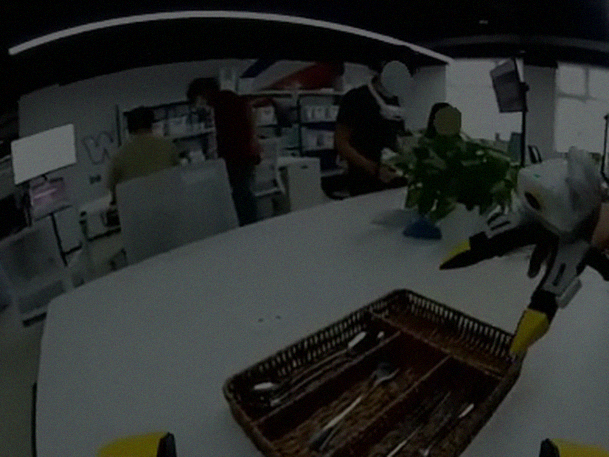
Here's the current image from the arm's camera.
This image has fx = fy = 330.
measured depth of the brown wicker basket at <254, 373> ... 39 centimetres.
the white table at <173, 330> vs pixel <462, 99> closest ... The white table at <173, 330>.
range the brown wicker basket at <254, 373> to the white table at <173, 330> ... 27 centimetres.
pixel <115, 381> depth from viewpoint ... 44 centimetres.
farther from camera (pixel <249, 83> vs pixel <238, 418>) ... Pixel <249, 83>.
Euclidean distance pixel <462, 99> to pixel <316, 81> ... 260 centimetres.
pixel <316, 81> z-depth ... 543 centimetres.
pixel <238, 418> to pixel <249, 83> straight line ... 505 centimetres.
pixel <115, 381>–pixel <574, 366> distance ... 75 centimetres.
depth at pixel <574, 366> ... 35 centimetres.
